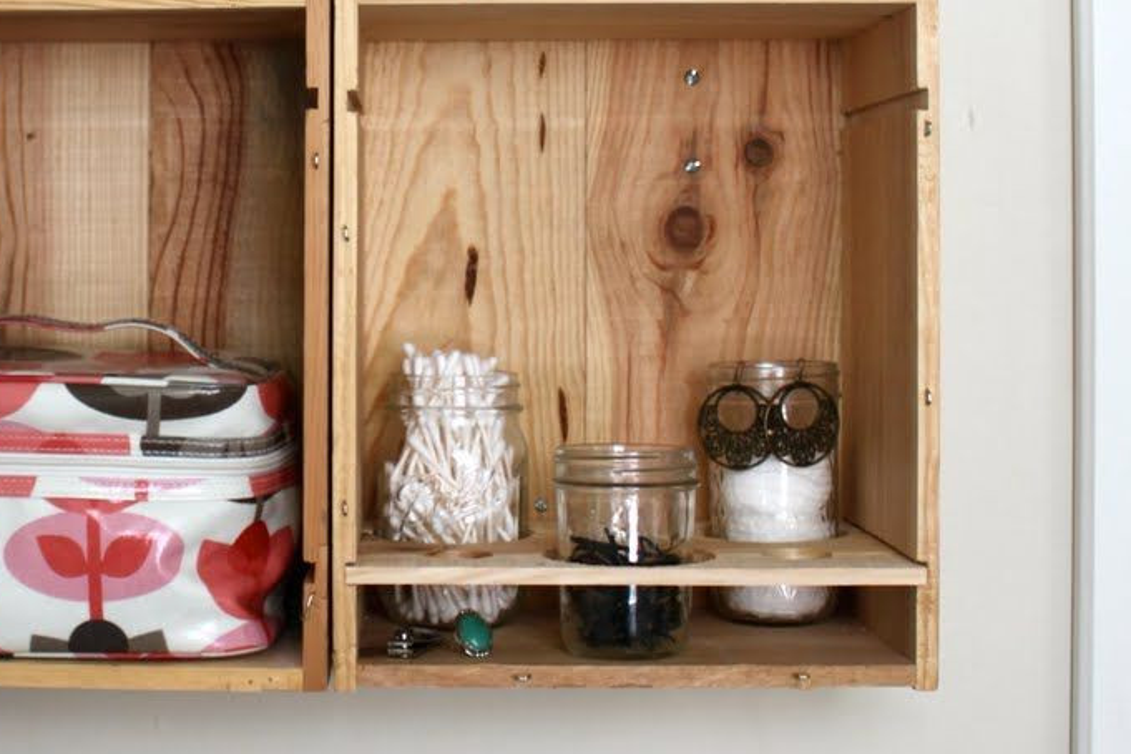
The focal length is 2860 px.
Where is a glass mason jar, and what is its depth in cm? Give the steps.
Pixel: (773, 475)
Edge pixels: (768, 364), (778, 621)
Span in pixels = sqrt((778 - 768)**2 + (621 - 364)**2) = 257 px
Real span ~ 12.5 cm
Depth = focal length * real span / span in pixels = 2860 * 12.5 / 257 = 139.1 cm
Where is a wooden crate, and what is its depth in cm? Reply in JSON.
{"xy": [14, 220], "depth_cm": 147.7}
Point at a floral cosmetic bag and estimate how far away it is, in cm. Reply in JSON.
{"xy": [68, 504], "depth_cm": 133.4}
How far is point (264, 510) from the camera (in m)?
1.349
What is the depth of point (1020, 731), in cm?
145.8
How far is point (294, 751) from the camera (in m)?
1.475
